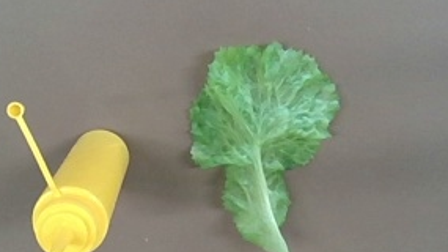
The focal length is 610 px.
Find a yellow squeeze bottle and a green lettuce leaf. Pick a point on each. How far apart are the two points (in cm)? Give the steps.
Yellow squeeze bottle: at (74, 210), depth ≈ 36.2 cm
Green lettuce leaf: at (266, 107), depth ≈ 48.3 cm
Offset across the image ≈ 14.5 cm
Depth offset = 48.3 - 36.2 = 12.1 cm
Distance = √(offset across the image² + depth offset²) = √(14.5² + 12.1²) = 18.9 cm
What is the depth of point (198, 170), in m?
0.515
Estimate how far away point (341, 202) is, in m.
0.519
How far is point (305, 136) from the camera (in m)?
0.487
